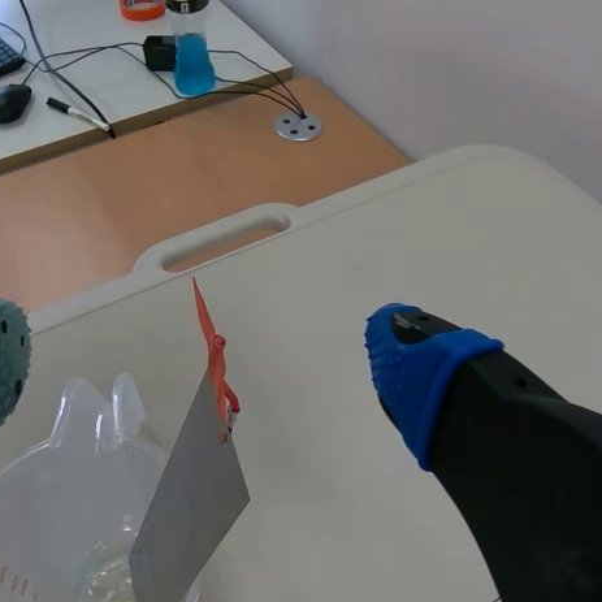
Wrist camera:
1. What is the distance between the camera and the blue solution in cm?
Looks like 82.5 cm.
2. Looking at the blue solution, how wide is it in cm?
Something like 5.7 cm.
